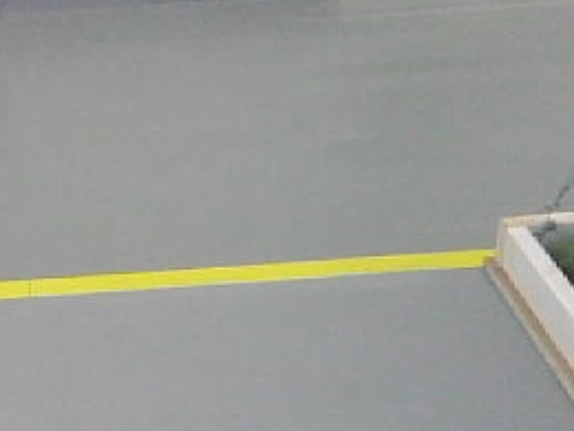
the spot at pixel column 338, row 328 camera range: 1.67 m.
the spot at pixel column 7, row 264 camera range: 1.81 m.
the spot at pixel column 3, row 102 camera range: 2.40 m.
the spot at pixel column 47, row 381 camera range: 1.53 m.
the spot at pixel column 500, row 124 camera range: 2.32 m.
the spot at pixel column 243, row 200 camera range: 2.02 m.
